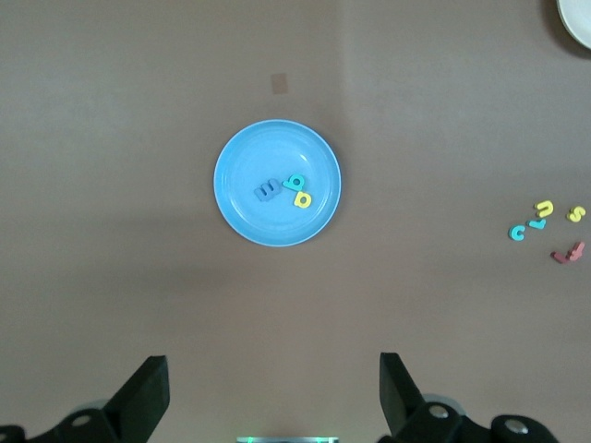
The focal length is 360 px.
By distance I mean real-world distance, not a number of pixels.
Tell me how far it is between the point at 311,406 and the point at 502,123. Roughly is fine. 59 cm.
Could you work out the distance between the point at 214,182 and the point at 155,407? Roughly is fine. 45 cm.
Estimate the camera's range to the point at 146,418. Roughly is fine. 13 cm.
